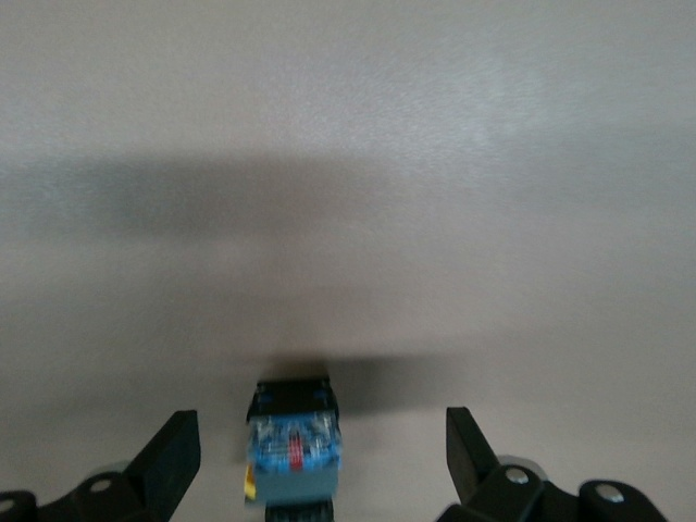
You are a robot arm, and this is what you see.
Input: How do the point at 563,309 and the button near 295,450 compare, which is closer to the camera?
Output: the button near 295,450
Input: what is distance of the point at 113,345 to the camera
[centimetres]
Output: 17.2 centimetres
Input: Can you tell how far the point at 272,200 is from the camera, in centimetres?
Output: 16.2 centimetres
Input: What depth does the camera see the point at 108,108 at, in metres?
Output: 0.151 metres
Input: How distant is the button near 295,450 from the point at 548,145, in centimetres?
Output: 14.9 centimetres
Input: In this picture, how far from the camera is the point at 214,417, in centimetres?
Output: 18.2 centimetres
